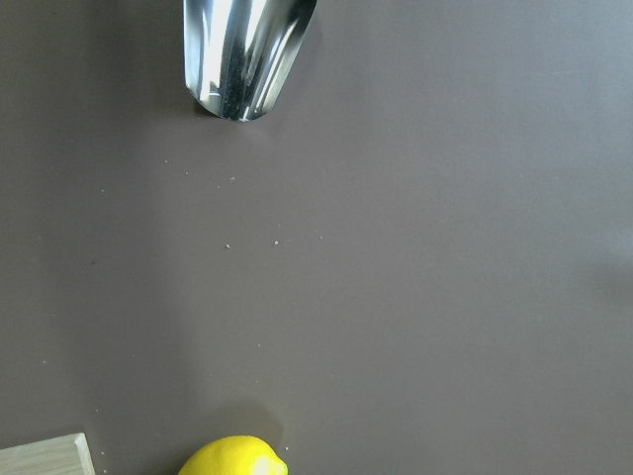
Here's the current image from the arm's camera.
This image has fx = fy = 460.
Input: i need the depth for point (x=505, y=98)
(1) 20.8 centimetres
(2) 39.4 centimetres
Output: (2)
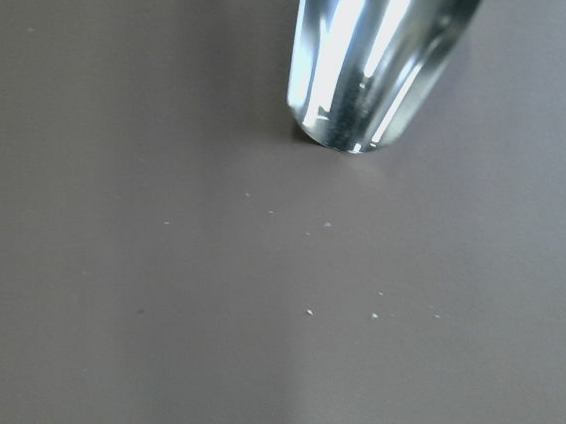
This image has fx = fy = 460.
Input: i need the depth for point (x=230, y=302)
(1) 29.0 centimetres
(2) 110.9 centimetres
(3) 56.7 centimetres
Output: (1)
